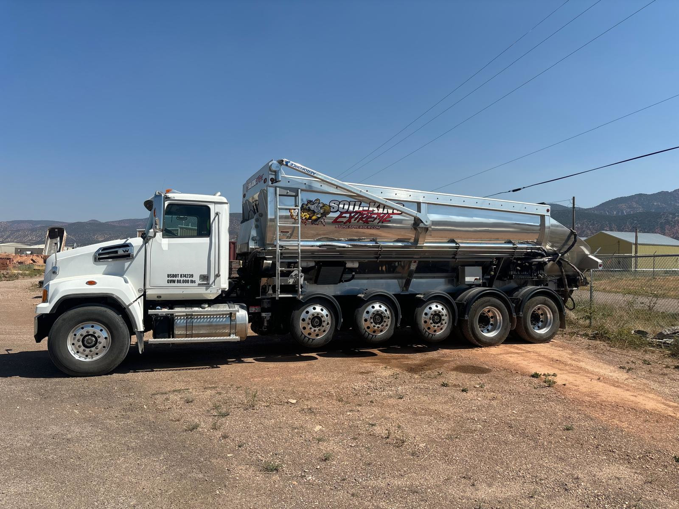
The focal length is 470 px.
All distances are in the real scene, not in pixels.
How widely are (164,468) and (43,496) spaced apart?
925 mm

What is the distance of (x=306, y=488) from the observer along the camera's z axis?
391 centimetres

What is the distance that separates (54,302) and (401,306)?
654cm

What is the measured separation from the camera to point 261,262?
9102mm

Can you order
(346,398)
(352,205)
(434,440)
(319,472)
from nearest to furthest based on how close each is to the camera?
(319,472), (434,440), (346,398), (352,205)

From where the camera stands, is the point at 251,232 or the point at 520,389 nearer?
the point at 520,389

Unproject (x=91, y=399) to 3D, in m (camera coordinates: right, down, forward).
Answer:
(-3.36, 1.96, 6.38)

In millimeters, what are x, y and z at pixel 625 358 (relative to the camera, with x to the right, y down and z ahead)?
(5677, 2069, 9383)

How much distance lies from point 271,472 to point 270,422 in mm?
1308

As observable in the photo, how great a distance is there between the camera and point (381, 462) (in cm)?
445

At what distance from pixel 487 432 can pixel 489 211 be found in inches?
251

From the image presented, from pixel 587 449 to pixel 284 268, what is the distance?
568 cm

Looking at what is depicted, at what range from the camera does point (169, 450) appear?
4684 mm

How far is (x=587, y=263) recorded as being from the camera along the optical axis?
11961mm

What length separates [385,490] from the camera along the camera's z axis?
3891mm

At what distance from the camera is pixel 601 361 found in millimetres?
9117

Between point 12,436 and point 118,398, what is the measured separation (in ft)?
5.17

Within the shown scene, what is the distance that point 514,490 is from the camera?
393 centimetres

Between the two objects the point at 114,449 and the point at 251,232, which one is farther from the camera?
the point at 251,232

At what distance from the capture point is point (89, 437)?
4.99 meters

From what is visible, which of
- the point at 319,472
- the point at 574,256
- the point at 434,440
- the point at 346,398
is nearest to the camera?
the point at 319,472

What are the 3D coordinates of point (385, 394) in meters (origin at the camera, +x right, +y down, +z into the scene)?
(0.66, 1.98, 6.70)

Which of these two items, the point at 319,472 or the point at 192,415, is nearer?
the point at 319,472
